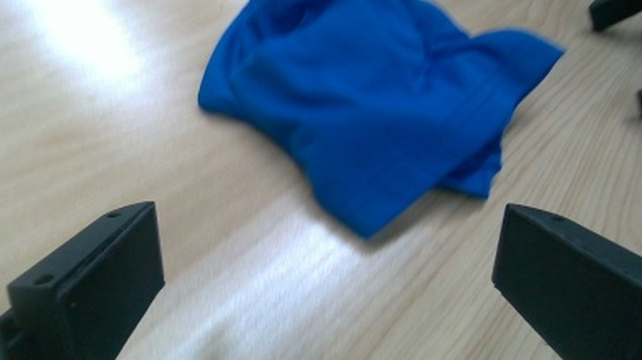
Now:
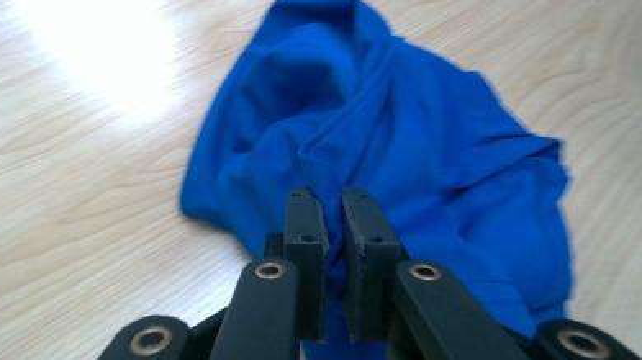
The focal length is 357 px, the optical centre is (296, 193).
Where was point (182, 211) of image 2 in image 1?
[200, 107]
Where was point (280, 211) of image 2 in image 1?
[278, 98]
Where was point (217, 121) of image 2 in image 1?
[226, 48]
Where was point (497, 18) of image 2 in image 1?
out of view
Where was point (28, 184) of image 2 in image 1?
[76, 95]
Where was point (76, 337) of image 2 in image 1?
[120, 189]
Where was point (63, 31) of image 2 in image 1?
out of view
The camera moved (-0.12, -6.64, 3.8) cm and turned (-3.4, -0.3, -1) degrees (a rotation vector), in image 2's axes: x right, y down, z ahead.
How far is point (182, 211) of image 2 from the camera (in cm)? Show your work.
Match in image 1: (200, 107)
Lens distortion: small
With the camera's turn undone = (200, 107) rotated by (3.4, 0.3, 1) degrees = (202, 83)
Disparity in y = 83 - 211 = -128 px
Pixels from centre = 83 - 193 = -110 px
Depth = (focal length * move down - pixels from centre * move ahead) / disparity = (357 * (-6.64) - (-110) * 3.8) / (-128) = (-2370.48 - (-418)) / (-128) = -1952.48 / (-128) = 15.3 cm
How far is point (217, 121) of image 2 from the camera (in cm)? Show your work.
Match in image 1: (226, 48)
Lens distortion: small
With the camera's turn undone = (226, 48) rotated by (3.4, 0.3, 1) degrees = (229, 22)
Disparity in y = 22 - 121 = -99 px
Pixels from centre = 22 - 193 = -171 px
Depth = (focal length * move down - pixels from centre * move ahead) / disparity = (357 * (-6.64) - (-171) * 3.8) / (-99) = (-2370.48 - (-649.8)) / (-99) = -1720.68 / (-99) = 17.4 cm
